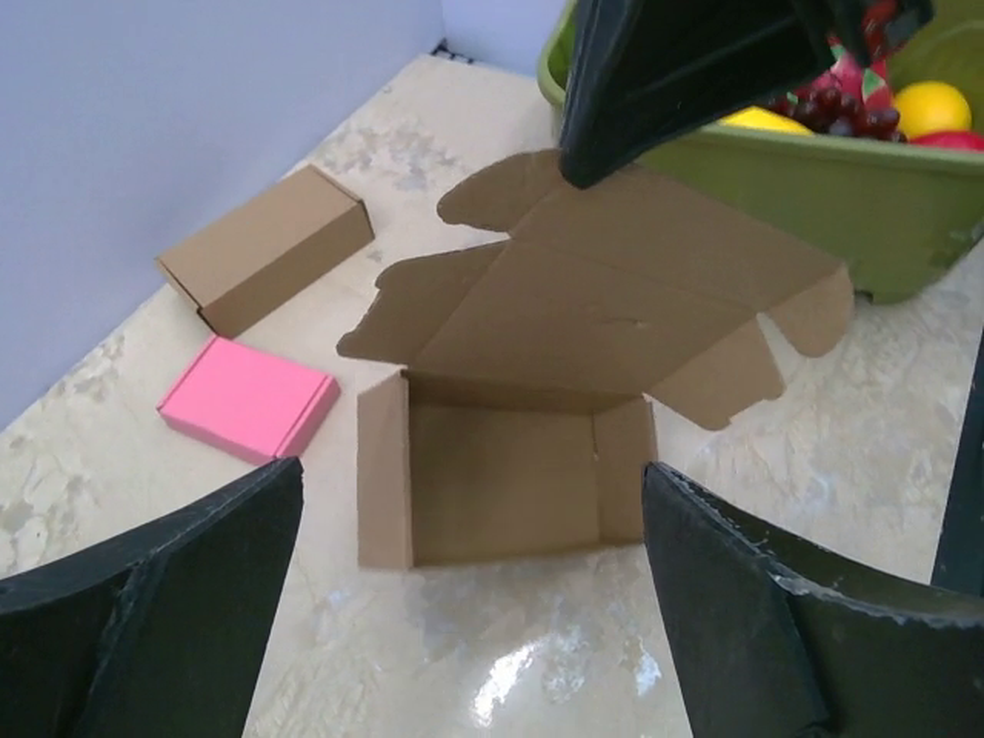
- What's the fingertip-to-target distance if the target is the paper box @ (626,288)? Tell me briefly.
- It measures 5.5 in.
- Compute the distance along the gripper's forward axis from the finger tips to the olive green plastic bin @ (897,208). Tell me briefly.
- 11.2 in.
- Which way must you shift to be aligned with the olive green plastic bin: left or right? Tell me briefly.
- Right, I think.
